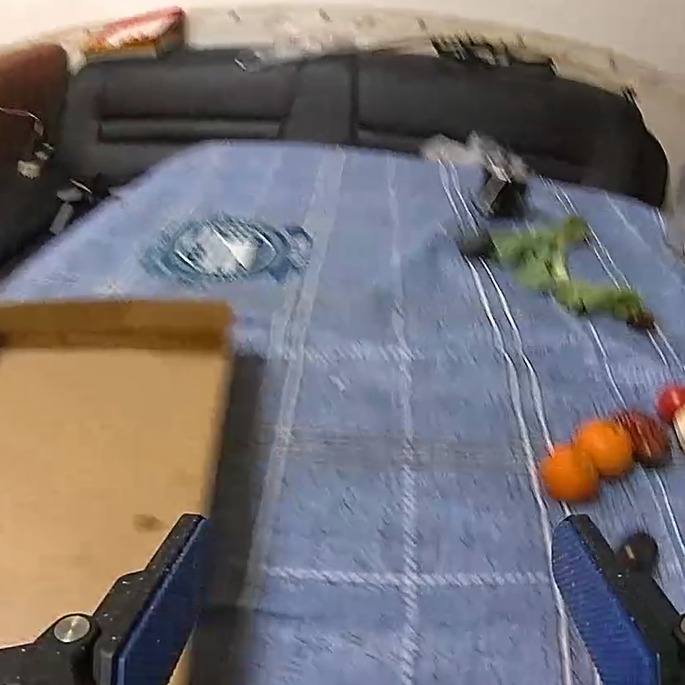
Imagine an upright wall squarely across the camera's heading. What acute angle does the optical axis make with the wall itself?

53°

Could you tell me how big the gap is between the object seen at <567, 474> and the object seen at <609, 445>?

1.1 cm

